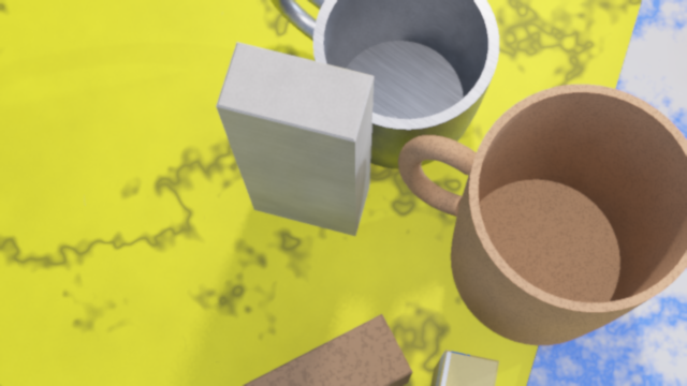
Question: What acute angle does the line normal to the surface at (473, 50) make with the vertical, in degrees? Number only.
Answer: 87

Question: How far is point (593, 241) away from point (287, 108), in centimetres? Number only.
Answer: 19.7

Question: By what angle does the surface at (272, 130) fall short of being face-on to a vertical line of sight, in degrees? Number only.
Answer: 90

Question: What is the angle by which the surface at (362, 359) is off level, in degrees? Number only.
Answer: 0

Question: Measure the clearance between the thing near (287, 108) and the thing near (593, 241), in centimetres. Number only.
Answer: 1.3

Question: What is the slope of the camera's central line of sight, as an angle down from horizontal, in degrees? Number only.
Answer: 74

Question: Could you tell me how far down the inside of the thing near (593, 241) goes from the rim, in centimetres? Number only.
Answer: 11.1

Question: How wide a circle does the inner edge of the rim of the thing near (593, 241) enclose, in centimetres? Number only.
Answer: 8.2

